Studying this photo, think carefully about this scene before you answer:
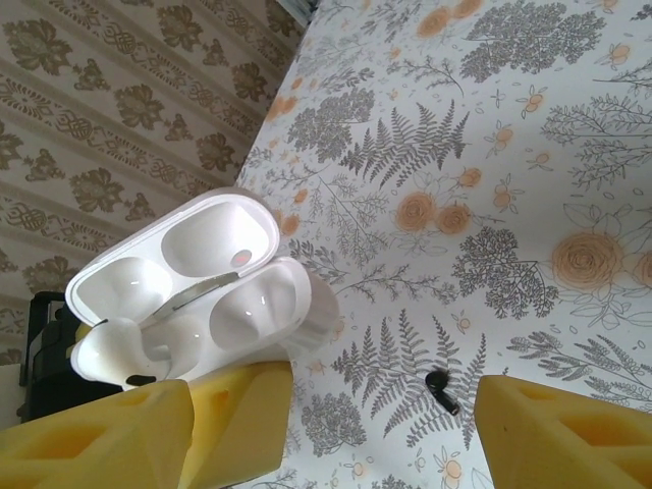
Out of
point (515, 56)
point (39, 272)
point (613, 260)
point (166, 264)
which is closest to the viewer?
point (166, 264)

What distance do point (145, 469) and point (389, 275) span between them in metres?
0.305

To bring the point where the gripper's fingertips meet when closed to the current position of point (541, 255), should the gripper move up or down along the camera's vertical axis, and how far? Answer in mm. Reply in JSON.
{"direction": "up", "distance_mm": 28}

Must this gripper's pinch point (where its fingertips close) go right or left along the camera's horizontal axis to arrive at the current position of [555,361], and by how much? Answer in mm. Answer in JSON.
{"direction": "right", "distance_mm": 143}

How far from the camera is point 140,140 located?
609 millimetres

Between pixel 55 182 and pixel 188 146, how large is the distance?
0.658 ft

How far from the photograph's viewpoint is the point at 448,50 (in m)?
0.418

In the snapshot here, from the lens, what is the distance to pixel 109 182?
592 mm

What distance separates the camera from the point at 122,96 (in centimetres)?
58.3

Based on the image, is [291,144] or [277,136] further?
[277,136]

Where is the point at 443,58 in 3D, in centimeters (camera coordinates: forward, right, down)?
(41.8, 12.1, -19.6)

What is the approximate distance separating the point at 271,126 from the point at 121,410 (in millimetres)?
589

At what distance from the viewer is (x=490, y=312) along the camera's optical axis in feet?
0.951

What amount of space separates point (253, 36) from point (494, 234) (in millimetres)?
589

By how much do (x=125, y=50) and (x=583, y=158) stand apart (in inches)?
23.78

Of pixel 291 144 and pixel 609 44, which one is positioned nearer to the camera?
pixel 609 44

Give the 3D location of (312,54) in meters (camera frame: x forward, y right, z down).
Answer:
(0.619, -0.026, -0.297)

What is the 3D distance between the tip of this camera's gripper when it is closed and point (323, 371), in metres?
0.294

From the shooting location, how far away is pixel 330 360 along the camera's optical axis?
37.4cm

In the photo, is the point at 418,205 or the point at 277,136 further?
the point at 277,136

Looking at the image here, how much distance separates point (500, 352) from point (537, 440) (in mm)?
227

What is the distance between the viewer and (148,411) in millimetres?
75

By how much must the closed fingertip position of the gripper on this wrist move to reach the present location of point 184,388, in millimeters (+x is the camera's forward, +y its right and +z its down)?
(-3, -34, -3)

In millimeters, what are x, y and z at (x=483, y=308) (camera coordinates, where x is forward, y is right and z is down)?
(294, 115, 47)

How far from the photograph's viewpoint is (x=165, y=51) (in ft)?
2.001

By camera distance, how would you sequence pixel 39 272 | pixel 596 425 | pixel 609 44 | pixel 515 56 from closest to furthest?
pixel 596 425, pixel 609 44, pixel 515 56, pixel 39 272

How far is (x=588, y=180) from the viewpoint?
27.7cm
